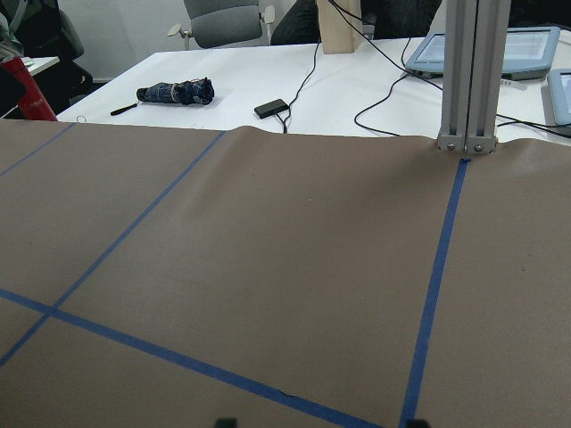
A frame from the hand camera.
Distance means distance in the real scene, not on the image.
est. distance pixel (409, 174) to pixel (294, 54): 84.9 centimetres.
front-most of pixel (252, 279), pixel (294, 54): Pixel (252, 279).
further back: pixel (248, 70) or pixel (409, 174): Pixel (248, 70).
distant one of pixel (220, 201), pixel (37, 188): Pixel (37, 188).
pixel (562, 367) depth value: 31.5 centimetres.
pixel (252, 279) / pixel (562, 367) distance: 28.8 centimetres.
Euclidean distance pixel (248, 70) to pixel (220, 201): 77.2 centimetres.
